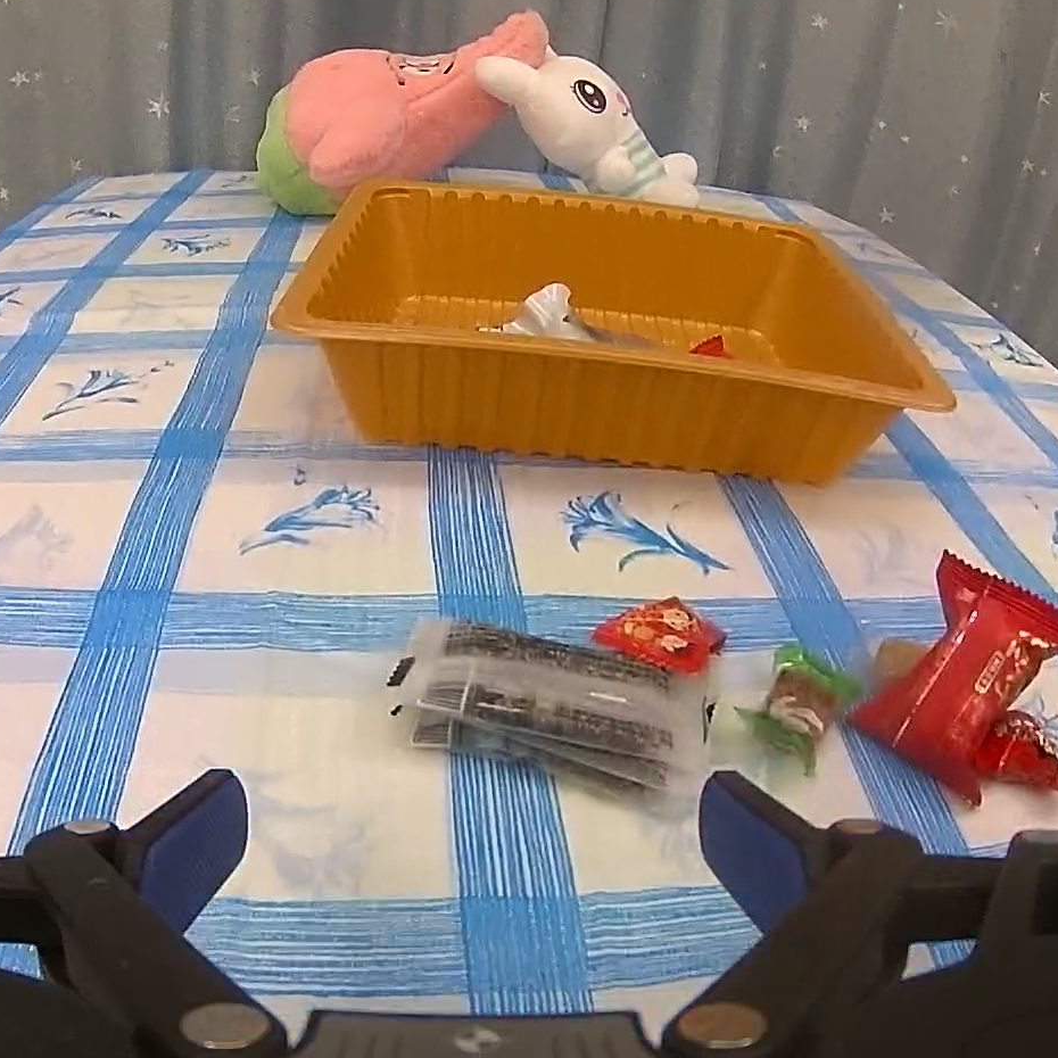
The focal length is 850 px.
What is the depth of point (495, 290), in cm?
46.7
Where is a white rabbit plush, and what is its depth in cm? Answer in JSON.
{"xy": [569, 105], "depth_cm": 53.6}
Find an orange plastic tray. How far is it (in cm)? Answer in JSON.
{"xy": [412, 270], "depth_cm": 46.2}
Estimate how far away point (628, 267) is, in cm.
45.7
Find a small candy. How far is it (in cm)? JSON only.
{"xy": [664, 634], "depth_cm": 24.1}
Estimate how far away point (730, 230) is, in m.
0.441
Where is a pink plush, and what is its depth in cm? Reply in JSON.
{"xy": [368, 110], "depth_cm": 53.8}
